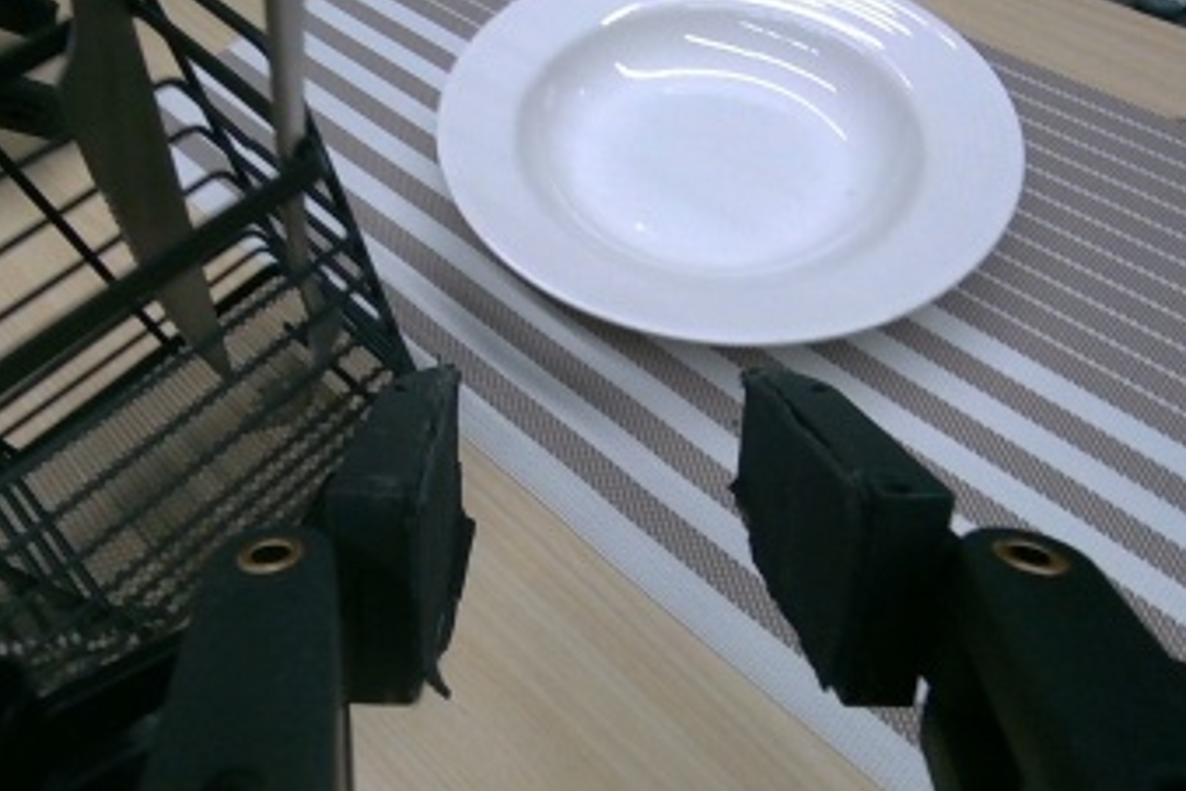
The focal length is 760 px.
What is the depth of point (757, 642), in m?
0.217
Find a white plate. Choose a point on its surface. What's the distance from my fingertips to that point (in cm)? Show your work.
Where the fingertips would meet: pixel (594, 418), depth ~ 11.2 cm
White plate: pixel (732, 145), depth ~ 30.9 cm
Ahead = object depth - fingertip depth = 30.9 - 11.2 = 19.7 cm
Right of the fingertips ~ 7.2 cm
Down from the fingertips ~ -9.9 cm
Straight-line distance = sqrt(ahead**2 + right**2 + down**2) = sqrt(19.7**2 + 7.2**2 + (-9.9)**2) = 23.2 cm
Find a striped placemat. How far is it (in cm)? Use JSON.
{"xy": [1072, 386], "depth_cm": 25.4}
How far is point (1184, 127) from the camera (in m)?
0.315
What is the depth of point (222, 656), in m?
0.056
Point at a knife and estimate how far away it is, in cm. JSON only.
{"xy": [106, 89], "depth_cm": 17.7}
